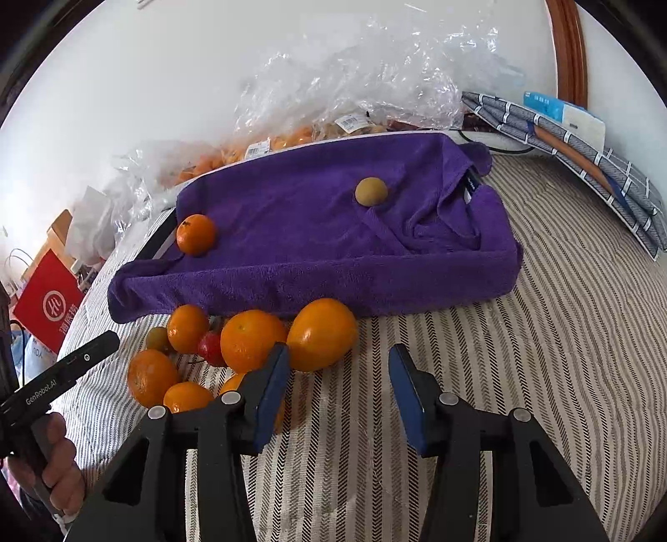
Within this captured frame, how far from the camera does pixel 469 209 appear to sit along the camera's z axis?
17.3cm

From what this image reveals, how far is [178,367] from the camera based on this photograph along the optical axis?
0.156m

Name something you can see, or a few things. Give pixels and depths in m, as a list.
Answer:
- striped bedcover [521,355]: 0.111 m
- purple towel [313,234]: 0.207 m

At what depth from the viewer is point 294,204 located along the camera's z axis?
245 millimetres

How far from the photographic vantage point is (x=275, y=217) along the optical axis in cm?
23.9

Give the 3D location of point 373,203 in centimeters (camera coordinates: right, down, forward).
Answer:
(3.0, -6.7, 20.7)

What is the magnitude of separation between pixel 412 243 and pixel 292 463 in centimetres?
15.4

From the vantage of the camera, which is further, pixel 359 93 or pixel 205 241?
pixel 359 93

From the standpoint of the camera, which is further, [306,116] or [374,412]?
[306,116]

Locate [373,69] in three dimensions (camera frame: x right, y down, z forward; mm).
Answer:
(55, -327, 289)

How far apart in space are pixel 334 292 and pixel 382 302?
0.090 ft

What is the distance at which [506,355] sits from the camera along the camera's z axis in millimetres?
114

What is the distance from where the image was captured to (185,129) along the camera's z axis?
1.319ft

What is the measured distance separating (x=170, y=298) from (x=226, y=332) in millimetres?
85

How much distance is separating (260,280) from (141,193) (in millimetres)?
356

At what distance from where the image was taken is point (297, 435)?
114 mm

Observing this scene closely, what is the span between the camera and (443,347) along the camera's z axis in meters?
0.128

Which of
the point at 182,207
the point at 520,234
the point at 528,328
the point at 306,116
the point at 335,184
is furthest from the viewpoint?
the point at 306,116
